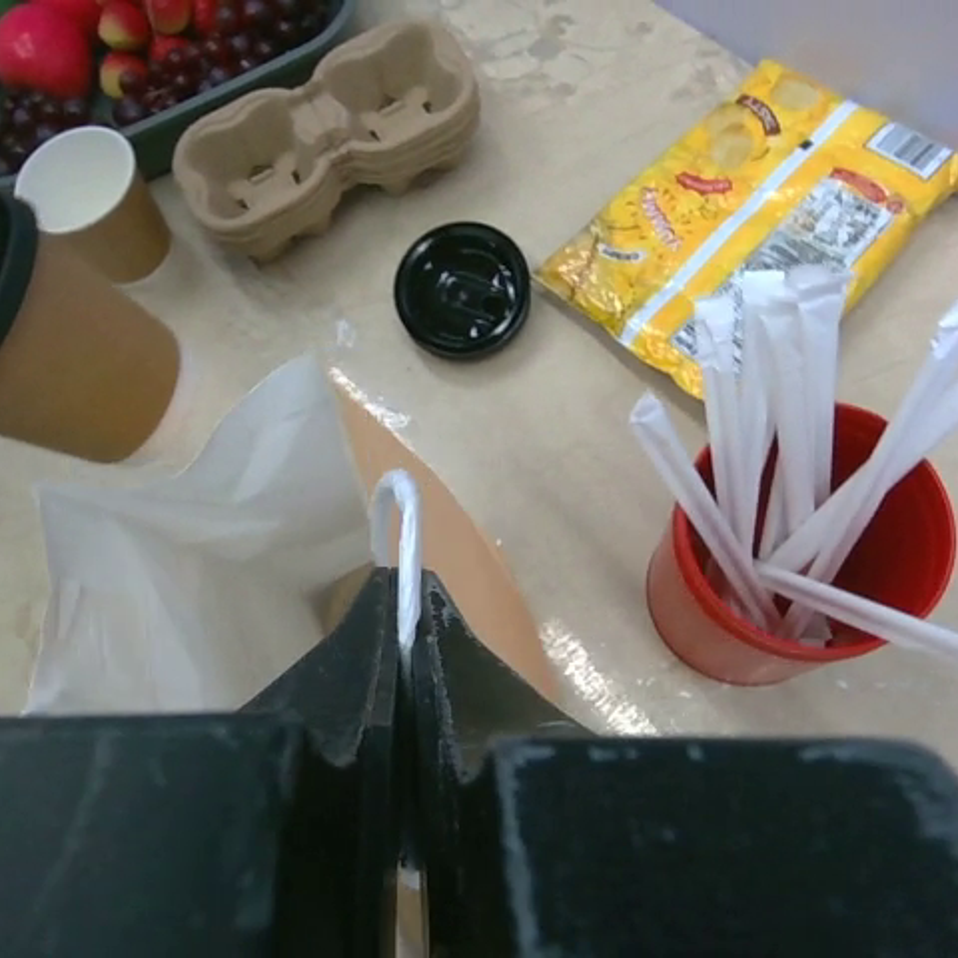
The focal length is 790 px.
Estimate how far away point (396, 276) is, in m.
0.519
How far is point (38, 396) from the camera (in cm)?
27.5
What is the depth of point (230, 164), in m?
0.570
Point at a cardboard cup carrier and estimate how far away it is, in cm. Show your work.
Pixel: (342, 132)
Endpoints: (189, 208), (471, 67)
Size in pixels = sqrt((471 - 189)^2 + (208 - 67)^2) = 315 px
Physical size ≈ 21.2 cm
Depth = focal length * physical size / size in pixels = 790 * 21.2 / 315 = 53.2 cm
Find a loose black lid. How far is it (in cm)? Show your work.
Pixel: (464, 292)
Endpoints: (462, 222), (462, 360)
Size in pixels = 360 - 222 = 138 px
Physical size ≈ 9.1 cm
Depth = focal length * physical size / size in pixels = 790 * 9.1 / 138 = 52.1 cm
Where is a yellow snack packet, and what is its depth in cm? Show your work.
Pixel: (757, 188)
Endpoints: (628, 350), (880, 114)
Size in pixels = sqrt((880 - 628)^2 + (350 - 114)^2) = 345 px
Physical size ≈ 22.5 cm
Depth = focal length * physical size / size in pixels = 790 * 22.5 / 345 = 51.5 cm
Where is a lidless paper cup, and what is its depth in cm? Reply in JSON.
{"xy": [88, 188], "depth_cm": 53.9}
